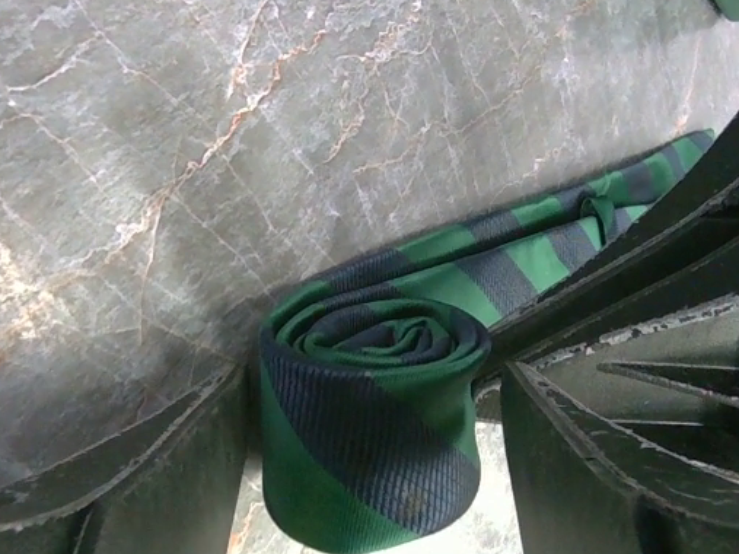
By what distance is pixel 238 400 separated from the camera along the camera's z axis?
5.18 inches

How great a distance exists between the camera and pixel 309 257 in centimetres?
16.9

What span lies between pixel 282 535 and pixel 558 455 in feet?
0.309

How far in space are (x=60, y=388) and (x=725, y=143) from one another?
6.46 inches

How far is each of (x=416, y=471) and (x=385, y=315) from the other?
44mm

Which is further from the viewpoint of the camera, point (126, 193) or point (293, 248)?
point (293, 248)

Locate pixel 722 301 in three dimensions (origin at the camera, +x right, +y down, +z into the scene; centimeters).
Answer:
(7.8, 0.5, 13.6)

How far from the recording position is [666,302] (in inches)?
5.71

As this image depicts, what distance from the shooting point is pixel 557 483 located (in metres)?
0.096

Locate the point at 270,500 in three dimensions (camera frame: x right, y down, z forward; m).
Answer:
(-0.021, 0.047, 0.131)

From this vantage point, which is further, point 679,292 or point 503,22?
point 503,22

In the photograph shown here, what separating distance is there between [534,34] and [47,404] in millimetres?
222

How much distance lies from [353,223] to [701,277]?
0.091 m

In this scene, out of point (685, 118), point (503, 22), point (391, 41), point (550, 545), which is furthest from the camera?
point (685, 118)

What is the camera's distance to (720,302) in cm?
13.7

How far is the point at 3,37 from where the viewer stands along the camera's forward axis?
0.115 meters

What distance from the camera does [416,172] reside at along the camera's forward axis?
0.202 meters

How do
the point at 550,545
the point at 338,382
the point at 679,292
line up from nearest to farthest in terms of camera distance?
the point at 550,545 < the point at 338,382 < the point at 679,292

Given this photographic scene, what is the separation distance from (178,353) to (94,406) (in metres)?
0.021

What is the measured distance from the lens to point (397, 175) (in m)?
0.195

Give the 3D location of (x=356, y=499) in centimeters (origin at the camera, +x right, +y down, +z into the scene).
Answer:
(-0.3, 4.4, 12.2)

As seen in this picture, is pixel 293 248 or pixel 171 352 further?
pixel 293 248

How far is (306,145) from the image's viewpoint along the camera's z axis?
16.8 centimetres
